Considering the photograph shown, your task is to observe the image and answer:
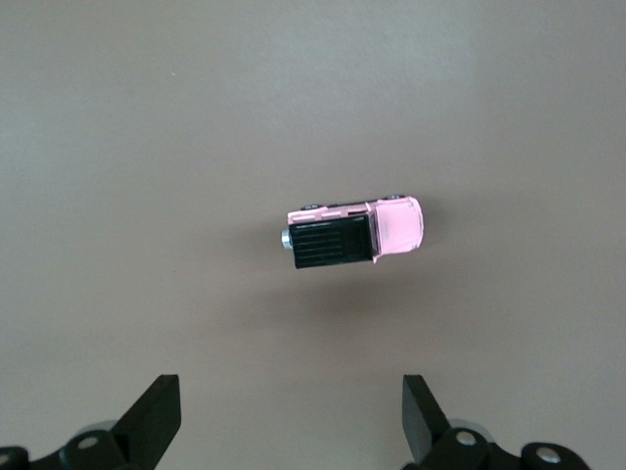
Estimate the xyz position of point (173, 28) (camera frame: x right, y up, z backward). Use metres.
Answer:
(-0.130, 0.191, -0.342)

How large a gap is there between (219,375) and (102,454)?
1.182ft

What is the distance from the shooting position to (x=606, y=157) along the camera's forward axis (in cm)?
33.8

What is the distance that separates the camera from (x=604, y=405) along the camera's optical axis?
0.404 metres

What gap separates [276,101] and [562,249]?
1.012 ft

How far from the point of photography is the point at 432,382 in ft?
1.365

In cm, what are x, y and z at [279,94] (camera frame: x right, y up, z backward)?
(-3.4, 13.4, -35.0)

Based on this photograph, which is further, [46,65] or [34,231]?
[34,231]

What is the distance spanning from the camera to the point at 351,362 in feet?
1.374

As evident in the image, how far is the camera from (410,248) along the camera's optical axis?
1.162 ft

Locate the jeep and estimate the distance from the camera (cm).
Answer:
(354, 234), 33.6 cm

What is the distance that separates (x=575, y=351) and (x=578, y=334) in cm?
1.9

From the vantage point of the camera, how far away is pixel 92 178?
1.273 feet

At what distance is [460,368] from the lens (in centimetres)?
40.8

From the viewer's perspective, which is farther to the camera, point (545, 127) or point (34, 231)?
point (34, 231)

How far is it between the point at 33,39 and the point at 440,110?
0.386m

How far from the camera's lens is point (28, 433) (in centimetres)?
48.8

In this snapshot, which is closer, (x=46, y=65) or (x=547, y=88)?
(x=547, y=88)
